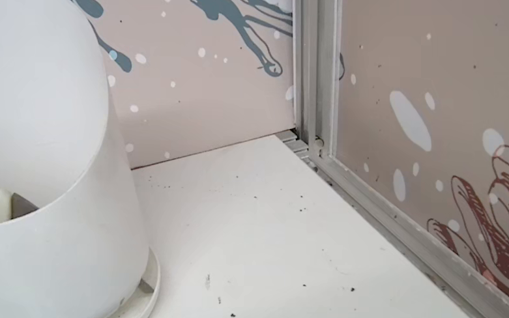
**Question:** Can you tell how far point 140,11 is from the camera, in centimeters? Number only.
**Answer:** 48.0

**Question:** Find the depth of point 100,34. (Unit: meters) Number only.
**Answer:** 0.468

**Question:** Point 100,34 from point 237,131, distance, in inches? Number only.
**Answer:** 7.3

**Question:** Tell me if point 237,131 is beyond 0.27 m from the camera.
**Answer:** yes

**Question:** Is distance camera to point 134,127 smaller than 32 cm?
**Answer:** no

